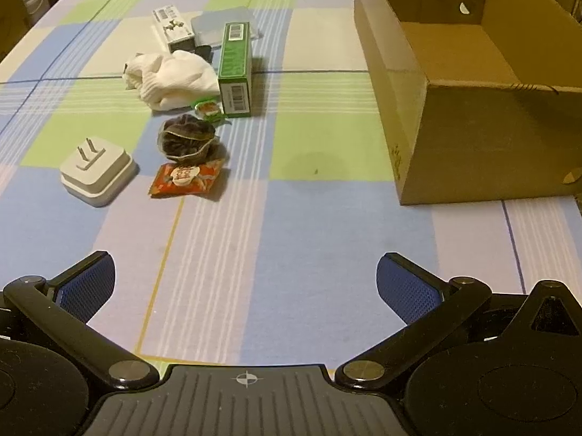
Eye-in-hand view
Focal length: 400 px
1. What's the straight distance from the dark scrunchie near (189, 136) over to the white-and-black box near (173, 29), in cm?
The distance is about 24.8 centimetres.
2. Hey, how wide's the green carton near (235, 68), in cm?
Probably around 3.4 centimetres.
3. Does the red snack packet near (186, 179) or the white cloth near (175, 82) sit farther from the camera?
I think the white cloth.
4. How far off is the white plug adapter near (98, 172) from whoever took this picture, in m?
It's roughly 0.358 metres from the lens.
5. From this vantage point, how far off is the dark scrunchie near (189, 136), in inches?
14.2 inches.
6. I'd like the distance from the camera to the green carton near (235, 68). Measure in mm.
406 millimetres from the camera.
